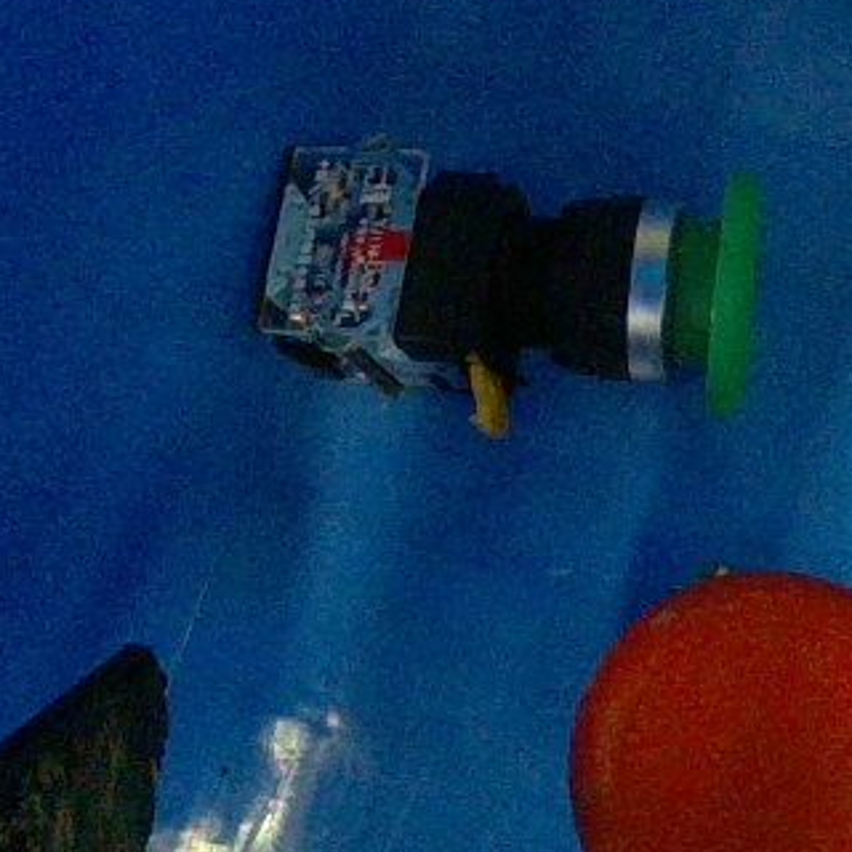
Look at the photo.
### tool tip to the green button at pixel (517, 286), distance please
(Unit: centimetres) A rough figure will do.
8

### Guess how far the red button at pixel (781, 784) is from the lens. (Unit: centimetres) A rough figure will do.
9

